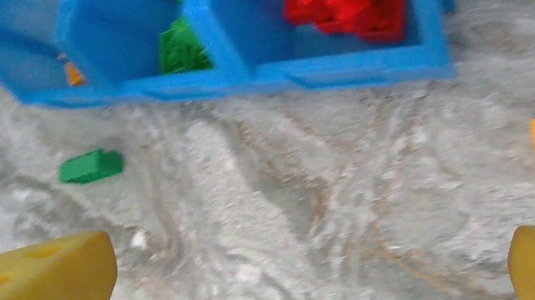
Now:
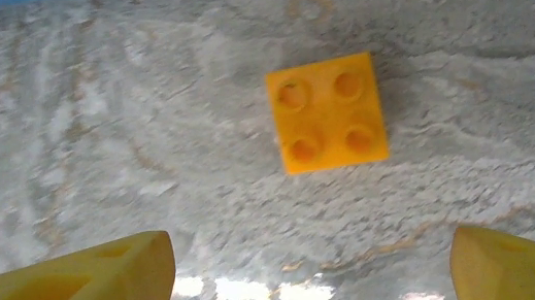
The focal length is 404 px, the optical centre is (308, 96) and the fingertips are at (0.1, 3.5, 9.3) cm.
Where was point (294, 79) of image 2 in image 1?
out of view
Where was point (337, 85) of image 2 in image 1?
out of view
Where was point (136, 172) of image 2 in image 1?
[439, 175]
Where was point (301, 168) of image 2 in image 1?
out of view
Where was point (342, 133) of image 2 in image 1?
out of view
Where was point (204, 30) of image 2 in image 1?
[489, 103]
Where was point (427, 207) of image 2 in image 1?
out of view
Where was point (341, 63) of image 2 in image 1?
out of view
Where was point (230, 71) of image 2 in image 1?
[501, 124]
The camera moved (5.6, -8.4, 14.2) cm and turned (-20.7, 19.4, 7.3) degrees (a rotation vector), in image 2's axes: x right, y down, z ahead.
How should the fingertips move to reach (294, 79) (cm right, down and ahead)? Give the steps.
Match in image 1: out of view, so can't triangulate
Depth ≈ 11.5 cm
Right of the camera = (x - centre x) × depth / focal length = (294 - 308) × 11.5 / 404 = -0.4 cm
Down from the camera = (y - centre y) × depth / focal length = (79 - 96) × 11.5 / 404 = -0.5 cm
From the fingertips = (right, down, depth) - fingertips = (-0.4, -0.5, 11.5) - (0.1, 3.5, 9.3) = (-0.5, -4.0, 2.2) cm
Between the fingers? no
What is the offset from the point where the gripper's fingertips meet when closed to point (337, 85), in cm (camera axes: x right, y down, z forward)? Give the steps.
Match in image 1: out of view, so can't triangulate
Depth ≈ 11.3 cm
Right of the camera = (x - centre x) × depth / focal length = (337 - 308) × 11.3 / 404 = 0.8 cm
Down from the camera = (y - centre y) × depth / focal length = (85 - 96) × 11.3 / 404 = -0.3 cm
From the fingertips = (right, down, depth) - fingertips = (0.8, -0.3, 11.3) - (0.1, 3.5, 9.3) = (0.7, -3.8, 2.0) cm
Between the fingers? no
